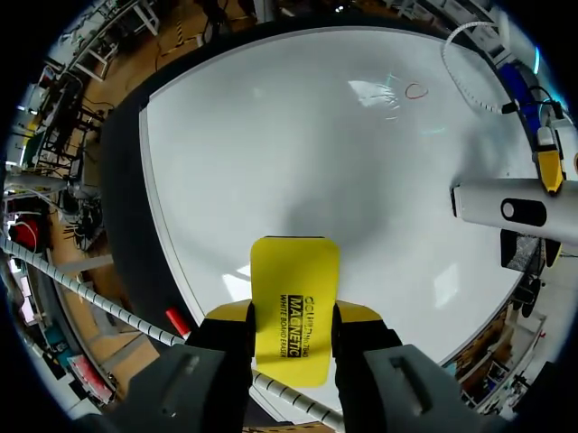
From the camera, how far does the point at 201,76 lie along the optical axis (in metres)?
0.18

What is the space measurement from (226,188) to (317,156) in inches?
3.79

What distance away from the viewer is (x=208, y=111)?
0.594ft

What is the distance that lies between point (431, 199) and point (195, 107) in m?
0.30

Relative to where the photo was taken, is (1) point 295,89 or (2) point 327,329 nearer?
(2) point 327,329

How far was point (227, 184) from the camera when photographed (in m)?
0.18

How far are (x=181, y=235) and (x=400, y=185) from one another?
9.58 inches

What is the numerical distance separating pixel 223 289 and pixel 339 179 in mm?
163

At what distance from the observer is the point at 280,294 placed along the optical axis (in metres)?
0.10

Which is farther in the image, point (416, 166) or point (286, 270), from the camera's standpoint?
point (416, 166)

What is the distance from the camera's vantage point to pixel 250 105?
180 mm

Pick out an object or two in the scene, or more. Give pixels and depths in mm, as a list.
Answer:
- eraser (295,280): 97 mm

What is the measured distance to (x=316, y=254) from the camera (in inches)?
3.83

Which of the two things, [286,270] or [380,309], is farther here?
[380,309]

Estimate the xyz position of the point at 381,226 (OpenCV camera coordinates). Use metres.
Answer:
(0.089, 0.006, 0.178)

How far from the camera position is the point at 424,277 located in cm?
17.8

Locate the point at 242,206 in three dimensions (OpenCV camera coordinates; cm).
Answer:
(-5.0, -1.4, 18.1)

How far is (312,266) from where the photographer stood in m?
0.10
